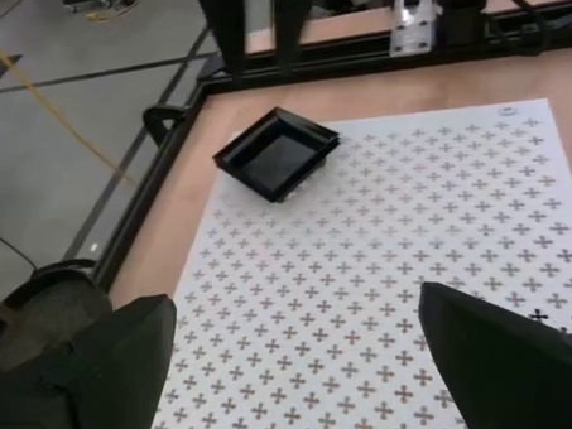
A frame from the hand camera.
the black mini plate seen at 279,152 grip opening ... 6.2 cm
